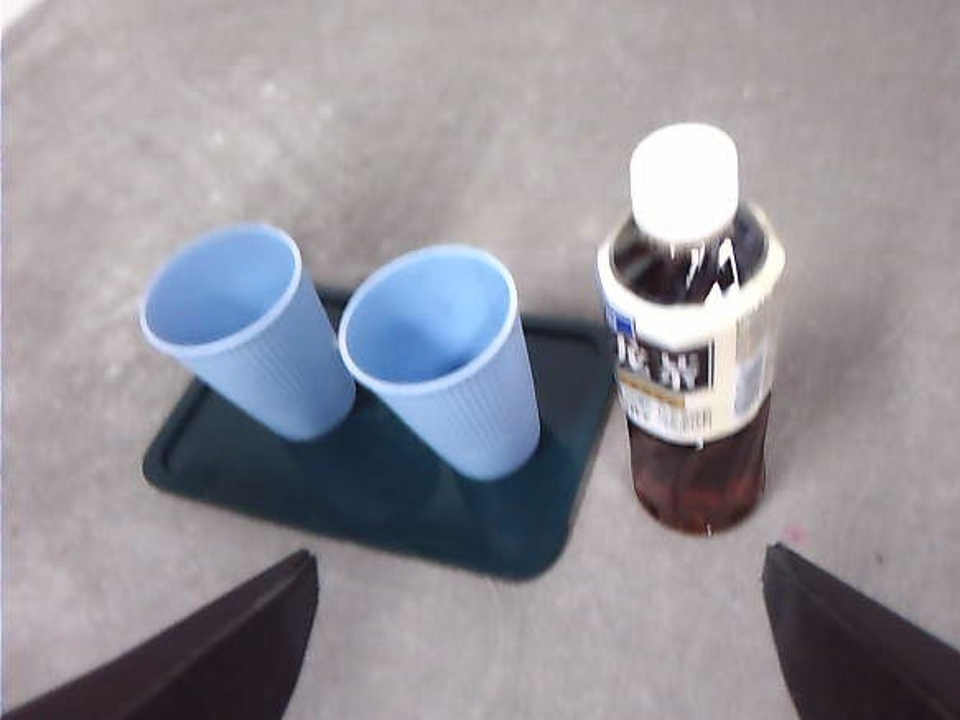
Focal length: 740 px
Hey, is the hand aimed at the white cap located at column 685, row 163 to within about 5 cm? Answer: No.
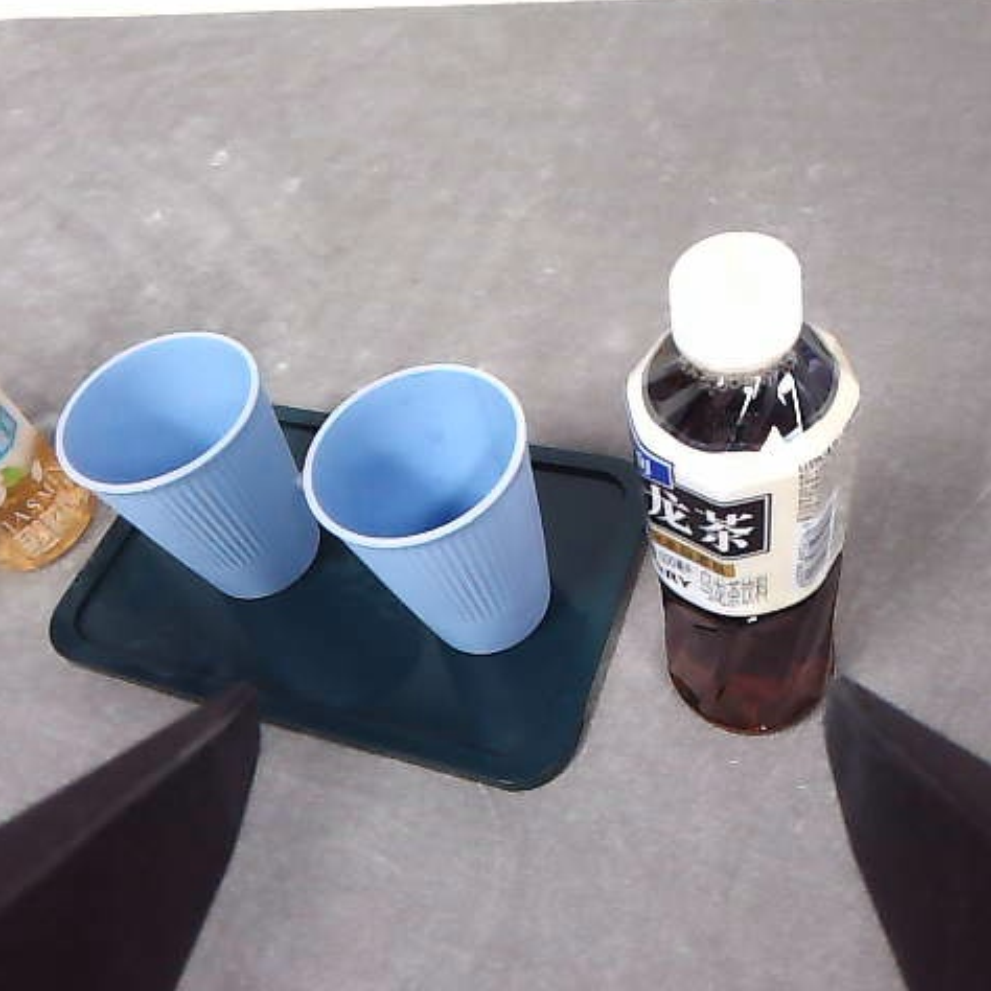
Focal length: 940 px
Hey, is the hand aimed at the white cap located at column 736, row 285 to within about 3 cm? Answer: No.
